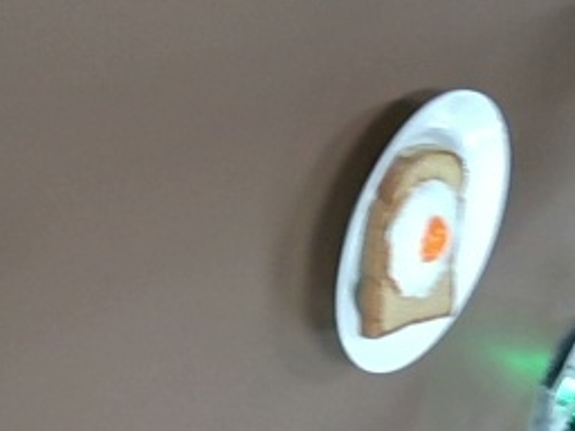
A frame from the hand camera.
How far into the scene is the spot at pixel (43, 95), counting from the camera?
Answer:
It's 15.4 in away.
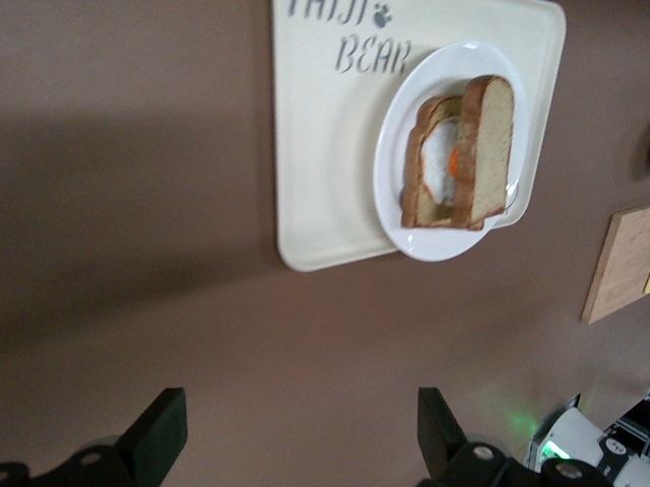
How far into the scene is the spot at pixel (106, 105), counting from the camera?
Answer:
It's 10.3 in away.
